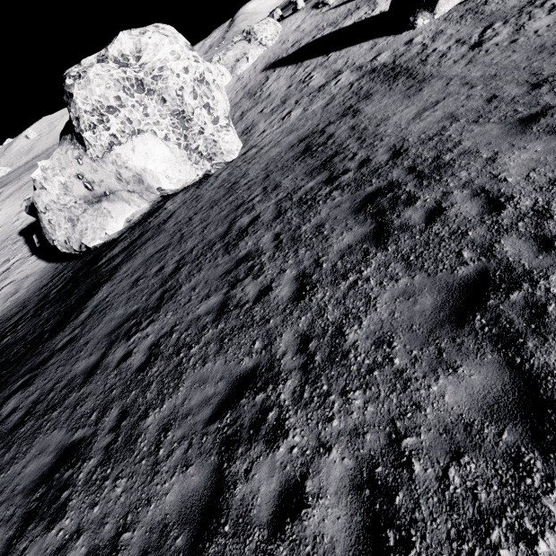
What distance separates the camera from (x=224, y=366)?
5.66 metres

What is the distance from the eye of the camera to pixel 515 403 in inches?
126

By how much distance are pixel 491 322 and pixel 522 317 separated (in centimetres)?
35

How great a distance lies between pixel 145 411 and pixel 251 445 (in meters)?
2.68

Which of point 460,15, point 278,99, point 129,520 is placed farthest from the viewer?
point 278,99

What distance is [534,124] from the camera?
6.84m

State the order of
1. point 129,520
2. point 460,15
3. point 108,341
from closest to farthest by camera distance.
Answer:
point 129,520, point 108,341, point 460,15

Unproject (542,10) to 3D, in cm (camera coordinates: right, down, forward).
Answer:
(1169, -1180, 1254)

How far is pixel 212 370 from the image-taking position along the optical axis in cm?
572

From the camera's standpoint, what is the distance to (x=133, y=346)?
25.5 ft

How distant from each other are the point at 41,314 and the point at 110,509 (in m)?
13.7

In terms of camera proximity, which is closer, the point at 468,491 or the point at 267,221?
the point at 468,491

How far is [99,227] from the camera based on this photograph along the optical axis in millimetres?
16337

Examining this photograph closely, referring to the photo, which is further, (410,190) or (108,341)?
(108,341)

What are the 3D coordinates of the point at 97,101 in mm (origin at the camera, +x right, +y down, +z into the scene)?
(-8409, -8236, 13359)

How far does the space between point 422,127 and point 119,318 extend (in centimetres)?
1181

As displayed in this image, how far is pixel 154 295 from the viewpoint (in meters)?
9.46

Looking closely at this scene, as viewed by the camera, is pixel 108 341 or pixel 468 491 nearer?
pixel 468 491

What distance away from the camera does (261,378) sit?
5026 mm

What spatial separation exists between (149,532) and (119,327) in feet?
20.5

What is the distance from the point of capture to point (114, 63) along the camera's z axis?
43.1 feet

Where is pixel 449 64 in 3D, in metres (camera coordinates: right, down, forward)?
(7.63, -9.50, 12.68)

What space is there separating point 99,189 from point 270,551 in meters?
17.9
